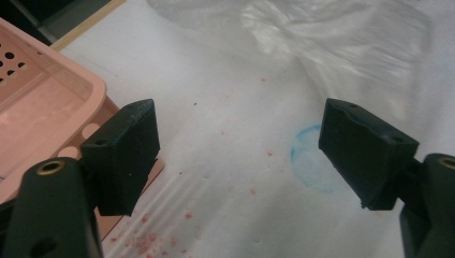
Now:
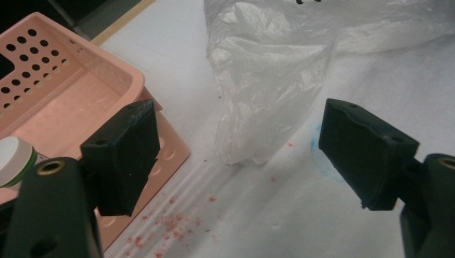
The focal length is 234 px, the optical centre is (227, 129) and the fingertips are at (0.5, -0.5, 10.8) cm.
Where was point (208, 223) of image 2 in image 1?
[185, 242]
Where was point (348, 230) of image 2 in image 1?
[332, 244]
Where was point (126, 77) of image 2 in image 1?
[87, 86]
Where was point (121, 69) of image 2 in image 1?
[82, 77]
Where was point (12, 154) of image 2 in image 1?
out of view
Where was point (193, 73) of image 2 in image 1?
[166, 79]
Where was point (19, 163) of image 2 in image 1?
out of view
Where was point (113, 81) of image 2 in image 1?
[76, 87]
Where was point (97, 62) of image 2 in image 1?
[56, 68]
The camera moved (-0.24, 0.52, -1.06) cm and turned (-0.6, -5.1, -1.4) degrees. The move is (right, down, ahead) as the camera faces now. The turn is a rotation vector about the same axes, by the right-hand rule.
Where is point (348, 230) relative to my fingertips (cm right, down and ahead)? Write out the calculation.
In image 1: (332, 244)
Lens distortion: small
Without the rotation = (332, 244) rotated by (0.6, 5.1, 1.4) degrees = (354, 249)
Disparity in y = 249 − 230 = 19 px
Pixels from centre = 249 − 129 = 120 px
Depth = (focal length × move down − pixels from centre × move ahead) / disparity = (234 × 0.52 − 120 × (-1.06)) / 19 = (121.68 − (-127.2)) / 19 = 248.88 / 19 = 13.1 cm
Right of the camera = (x − centre x) × depth / focal length = (348 − 227) × 13.1 / 234 = 6.8 cm
Down from the camera = (y − centre y) × depth / focal length = (230 − 129) × 13.1 / 234 = 5.7 cm
Offset = (right, down, depth) − fingertips = (6.8, 5.7, 13.1) − (0.5, -0.5, 10.8) = (6.3, 6.2, 2.3) cm
Between the fingers? no
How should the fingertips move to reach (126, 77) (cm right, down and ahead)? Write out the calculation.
In image 1: (87, 86)
Lens distortion: small
Without the rotation = (87, 86) rotated by (0.6, 5.1, 1.4) degrees = (115, 83)
Disparity in x = 115 − 126 = -11 px
Pixels from centre = 115 − 227 = -112 px
Depth = (focal length × move right − pixels from centre × move ahead) / disparity = (234 × (-0.24) − (-112) × (-1.06)) / (-11) = (-56.16 − 118.72) / (-11) = -174.88 / (-11) = 15.9 cm
Right of the camera = (x − centre x) × depth / focal length = (126 − 227) × 15.9 / 234 = -6.9 cm
Down from the camera = (y − centre y) × depth / focal length = (77 − 129) × 15.9 / 234 = -3.5 cm
Offset = (right, down, depth) − fingertips = (-6.9, -3.5, 15.9) − (0.5, -0.5, 10.8) = (-7.4, -3.0, 5.1) cm
Between the fingers? no
